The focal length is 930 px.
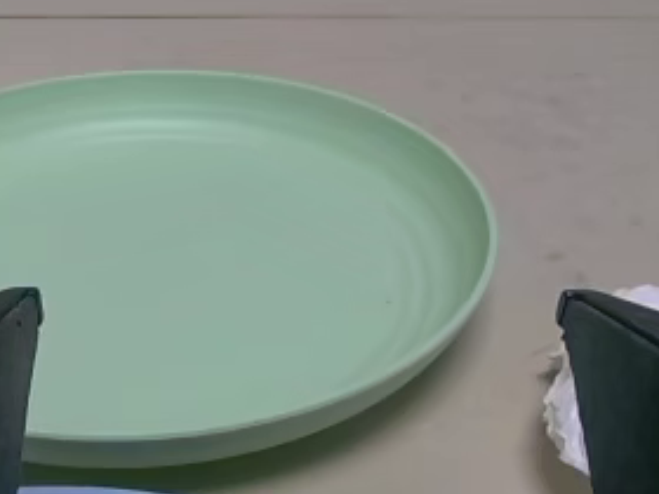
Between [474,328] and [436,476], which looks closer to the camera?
[436,476]

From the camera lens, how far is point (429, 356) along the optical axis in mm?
209

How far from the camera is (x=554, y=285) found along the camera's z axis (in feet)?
0.91

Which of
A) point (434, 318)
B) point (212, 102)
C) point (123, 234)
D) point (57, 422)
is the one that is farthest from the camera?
point (212, 102)

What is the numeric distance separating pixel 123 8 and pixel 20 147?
205 millimetres

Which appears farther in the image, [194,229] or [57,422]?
[194,229]

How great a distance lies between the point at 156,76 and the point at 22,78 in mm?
101

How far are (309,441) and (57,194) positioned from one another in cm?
13.4

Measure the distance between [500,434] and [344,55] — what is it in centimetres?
25.8

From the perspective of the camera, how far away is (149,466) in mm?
201

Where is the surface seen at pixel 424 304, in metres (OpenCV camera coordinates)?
(0.025, 0.015, 0.246)

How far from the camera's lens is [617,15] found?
50.1 cm

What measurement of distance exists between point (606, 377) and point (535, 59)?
35.2 centimetres

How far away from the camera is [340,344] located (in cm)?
23.4

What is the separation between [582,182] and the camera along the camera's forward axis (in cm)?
33.4

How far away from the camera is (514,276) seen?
0.28m

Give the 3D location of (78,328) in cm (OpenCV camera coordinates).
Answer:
(-6.6, 2.1, 23.8)

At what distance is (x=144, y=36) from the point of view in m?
0.45

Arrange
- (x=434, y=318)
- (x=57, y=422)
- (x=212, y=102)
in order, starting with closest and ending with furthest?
(x=57, y=422), (x=434, y=318), (x=212, y=102)

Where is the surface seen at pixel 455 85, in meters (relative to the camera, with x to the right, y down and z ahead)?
(0.054, -0.071, 0.410)

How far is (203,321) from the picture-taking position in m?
0.24

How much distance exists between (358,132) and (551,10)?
0.782 feet

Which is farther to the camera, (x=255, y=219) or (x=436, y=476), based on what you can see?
(x=255, y=219)
